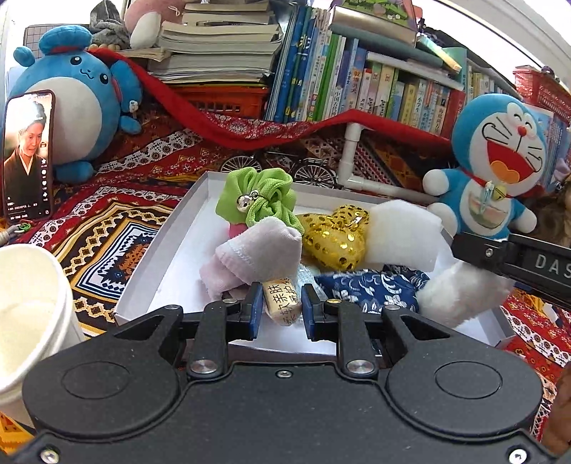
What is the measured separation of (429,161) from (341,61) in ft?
0.768

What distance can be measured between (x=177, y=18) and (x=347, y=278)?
47.0cm

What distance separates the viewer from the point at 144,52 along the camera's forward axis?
0.299 metres

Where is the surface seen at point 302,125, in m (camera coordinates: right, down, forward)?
(0.030, -0.157, 0.401)

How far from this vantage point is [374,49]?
0.369 metres

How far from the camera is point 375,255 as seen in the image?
0.713 feet

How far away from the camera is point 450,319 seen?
148 mm

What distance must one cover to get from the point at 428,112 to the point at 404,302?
41.4cm

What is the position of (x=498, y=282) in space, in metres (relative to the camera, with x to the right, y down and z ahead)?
(0.134, 0.036, 0.123)

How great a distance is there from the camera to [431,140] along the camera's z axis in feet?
1.228

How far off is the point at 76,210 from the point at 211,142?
23.6 cm

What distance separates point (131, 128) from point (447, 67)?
0.572m

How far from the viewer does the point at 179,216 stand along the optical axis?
0.237 metres

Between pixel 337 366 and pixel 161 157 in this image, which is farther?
pixel 161 157

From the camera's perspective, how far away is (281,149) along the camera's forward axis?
41.6 centimetres

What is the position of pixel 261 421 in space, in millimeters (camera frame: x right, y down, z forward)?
(-5, 39, 43)

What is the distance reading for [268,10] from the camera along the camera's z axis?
0.330 meters

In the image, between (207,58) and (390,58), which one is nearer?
(207,58)

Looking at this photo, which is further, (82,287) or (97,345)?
(82,287)

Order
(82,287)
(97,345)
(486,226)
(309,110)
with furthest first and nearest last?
1. (309,110)
2. (486,226)
3. (82,287)
4. (97,345)

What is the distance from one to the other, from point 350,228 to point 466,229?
9.21 inches

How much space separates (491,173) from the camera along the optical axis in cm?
27.9

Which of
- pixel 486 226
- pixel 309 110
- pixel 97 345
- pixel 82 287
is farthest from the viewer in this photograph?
pixel 309 110
